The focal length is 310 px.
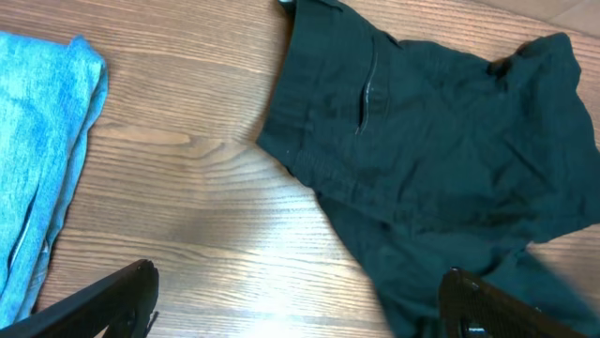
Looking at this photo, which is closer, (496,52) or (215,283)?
(215,283)

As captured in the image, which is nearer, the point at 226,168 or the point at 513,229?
the point at 226,168

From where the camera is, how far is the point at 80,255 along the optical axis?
1.077 ft

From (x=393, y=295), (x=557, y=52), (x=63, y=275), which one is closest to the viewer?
(x=63, y=275)

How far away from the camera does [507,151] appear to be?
1.390 ft

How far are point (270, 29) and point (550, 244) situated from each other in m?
0.50

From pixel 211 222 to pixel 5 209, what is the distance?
0.18 meters

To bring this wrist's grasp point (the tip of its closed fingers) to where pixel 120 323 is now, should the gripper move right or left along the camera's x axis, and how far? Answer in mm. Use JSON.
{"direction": "left", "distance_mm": 47}

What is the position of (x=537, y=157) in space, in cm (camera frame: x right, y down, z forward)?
(33.0, -1.8, 42.2)

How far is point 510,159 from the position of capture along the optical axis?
42.4cm

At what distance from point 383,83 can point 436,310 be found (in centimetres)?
29.4

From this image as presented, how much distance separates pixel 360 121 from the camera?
15.03 inches

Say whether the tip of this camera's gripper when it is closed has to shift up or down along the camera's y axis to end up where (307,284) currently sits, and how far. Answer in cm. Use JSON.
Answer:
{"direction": "down", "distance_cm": 10.8}

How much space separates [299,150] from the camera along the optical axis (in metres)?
0.36

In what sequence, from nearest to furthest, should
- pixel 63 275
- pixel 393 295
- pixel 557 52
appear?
pixel 63 275
pixel 393 295
pixel 557 52

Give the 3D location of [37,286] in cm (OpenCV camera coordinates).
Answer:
(-26.5, 11.7, 30.1)

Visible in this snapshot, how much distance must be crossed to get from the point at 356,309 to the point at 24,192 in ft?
1.24

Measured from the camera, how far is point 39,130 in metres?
0.28

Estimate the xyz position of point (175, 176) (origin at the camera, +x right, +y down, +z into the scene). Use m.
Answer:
(-0.144, 0.007, 0.348)

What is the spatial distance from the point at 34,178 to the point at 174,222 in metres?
0.13

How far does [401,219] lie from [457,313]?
0.31 meters

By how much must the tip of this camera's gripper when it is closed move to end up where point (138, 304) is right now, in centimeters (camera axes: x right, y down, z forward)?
(-4.5, 0.4, -1.0)

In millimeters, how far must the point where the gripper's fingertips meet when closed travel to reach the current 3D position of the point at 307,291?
303

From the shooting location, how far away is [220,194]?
1.171 ft

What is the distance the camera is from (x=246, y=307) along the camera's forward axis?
1.184 ft

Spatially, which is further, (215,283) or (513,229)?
(513,229)

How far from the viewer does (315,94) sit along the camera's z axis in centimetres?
36.7
